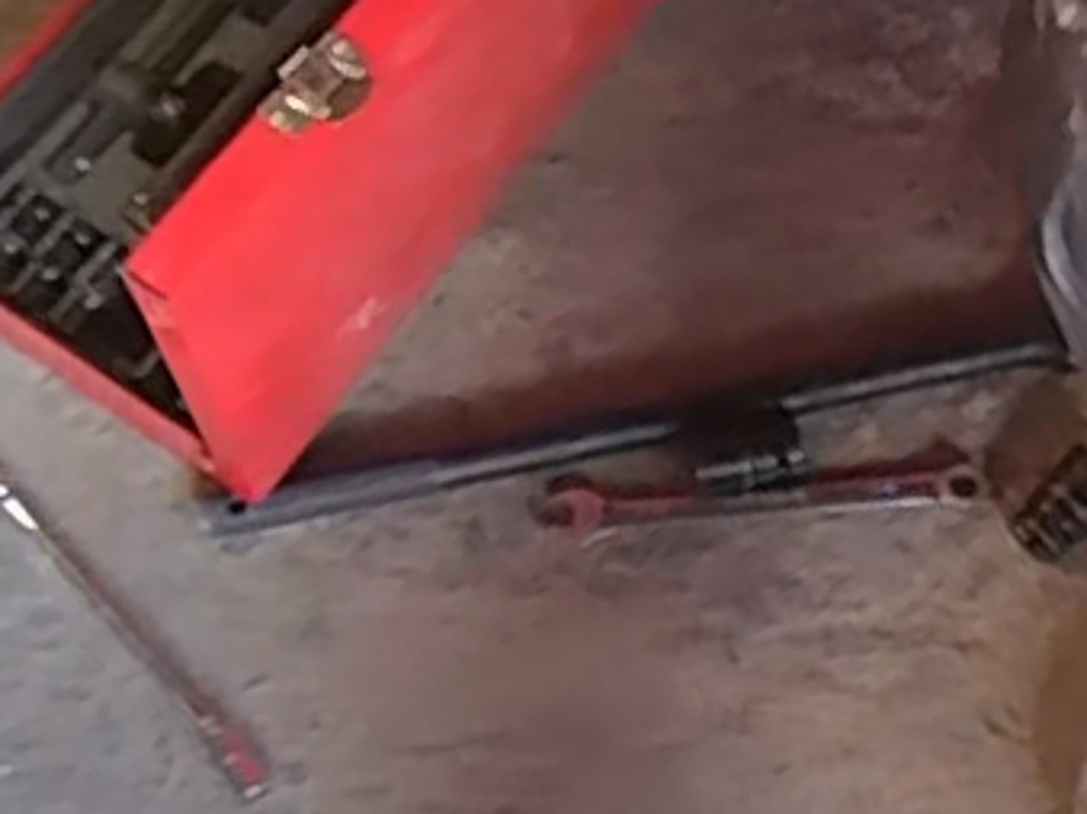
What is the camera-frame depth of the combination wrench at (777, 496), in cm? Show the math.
Edge pixels: (533, 513), (982, 485)
True span across the line of sight ≈ 16.2 cm
Span in pixels = √((982 - 533)² + (513 - 485)²) = 450 px
Focal length ≈ 1800 px
Distance = focal length · true span / span in pixels = 1800 · 16.2 / 450 = 64.8 cm
